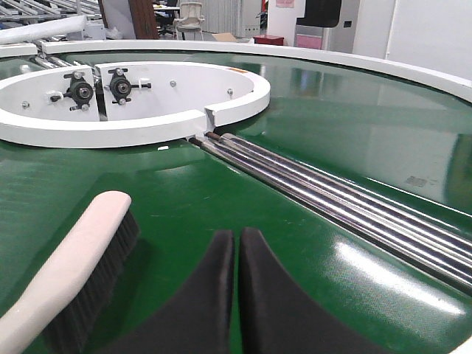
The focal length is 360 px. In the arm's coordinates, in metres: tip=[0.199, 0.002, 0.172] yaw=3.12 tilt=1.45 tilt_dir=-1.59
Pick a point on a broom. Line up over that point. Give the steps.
Broom: at (70, 266)
Where the gripper would land: (236, 256)
Error right in the image ≈ -0.114 m
Error up in the image ≈ 0.107 m (as if seen from straight overhead; perspective puts the point's pixel below the landing spot)
Image right, in the arm's axes = (cos(yaw), sin(yaw)) = (cos(3.12), sin(3.12)) = (-1.000, 0.022)
Image up, in the arm's axes = (-sin(yaw), cos(yaw)) = (-0.022, -1.000)
Move = error right · image right + error up · image up = -0.114 · (-1.000, 0.022) + 0.107 · (-0.022, -1.000) = (0.112, -0.110) m
Target = tip + move = (0.199, 0.002) + (0.112, -0.110) = (0.311, -0.108) m
Distance to move = √(0.112² + (-0.110)²) = 0.157 m
Lined up already (within 0.02 m)? 0.157 ≥ 0.02, so no
